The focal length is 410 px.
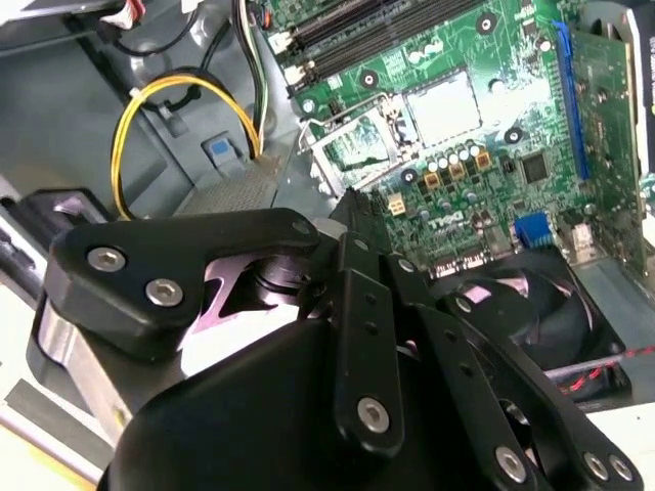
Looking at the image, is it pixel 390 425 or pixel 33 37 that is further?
pixel 33 37

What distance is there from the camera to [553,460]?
0.09m

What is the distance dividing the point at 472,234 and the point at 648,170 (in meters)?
0.13

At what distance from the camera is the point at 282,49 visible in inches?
9.43

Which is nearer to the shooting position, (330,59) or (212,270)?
(212,270)

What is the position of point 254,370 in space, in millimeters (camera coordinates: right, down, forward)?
(-13, 23, 72)

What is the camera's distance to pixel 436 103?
0.26 meters

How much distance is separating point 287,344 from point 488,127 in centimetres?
24.4

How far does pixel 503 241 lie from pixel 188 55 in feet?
0.84

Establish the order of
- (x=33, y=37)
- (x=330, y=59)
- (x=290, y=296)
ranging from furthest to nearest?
(x=330, y=59), (x=33, y=37), (x=290, y=296)

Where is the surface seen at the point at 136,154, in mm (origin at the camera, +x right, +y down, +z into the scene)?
(-129, -59, 274)

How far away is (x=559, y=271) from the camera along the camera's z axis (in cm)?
24.5

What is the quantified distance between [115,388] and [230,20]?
24.7cm

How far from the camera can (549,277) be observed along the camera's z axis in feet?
0.81

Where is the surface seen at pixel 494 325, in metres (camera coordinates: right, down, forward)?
(0.050, 0.025, 0.119)

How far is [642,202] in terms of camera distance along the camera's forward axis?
21.7 centimetres

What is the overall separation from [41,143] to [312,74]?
0.16 meters

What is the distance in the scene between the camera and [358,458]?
60mm

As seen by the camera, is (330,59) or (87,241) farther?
(330,59)

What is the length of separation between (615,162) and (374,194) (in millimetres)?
150

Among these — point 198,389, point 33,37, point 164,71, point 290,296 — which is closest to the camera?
point 198,389

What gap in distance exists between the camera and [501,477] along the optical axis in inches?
2.47

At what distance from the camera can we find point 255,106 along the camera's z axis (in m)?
0.27
